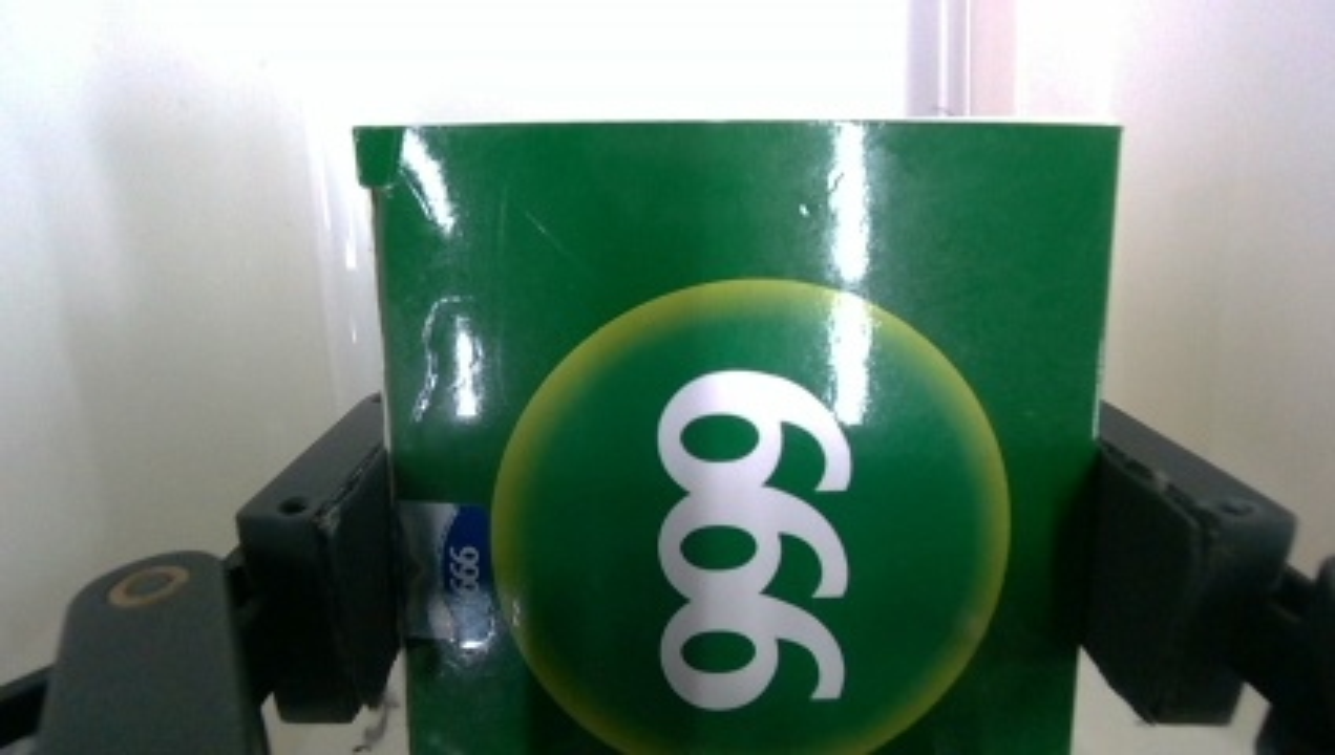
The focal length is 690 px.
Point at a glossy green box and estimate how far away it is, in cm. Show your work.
Position in the image: (744, 325)
Endpoints: (391, 438), (1090, 438)
Size in the image = 1090 − 391 = 699 px
True size ≈ 6.7 cm
Depth = focal length × true size ÷ size in the image = 690 × 6.7 ÷ 699 = 6.6 cm
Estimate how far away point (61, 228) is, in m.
0.14
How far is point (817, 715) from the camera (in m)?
0.07
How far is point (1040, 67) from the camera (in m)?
0.17
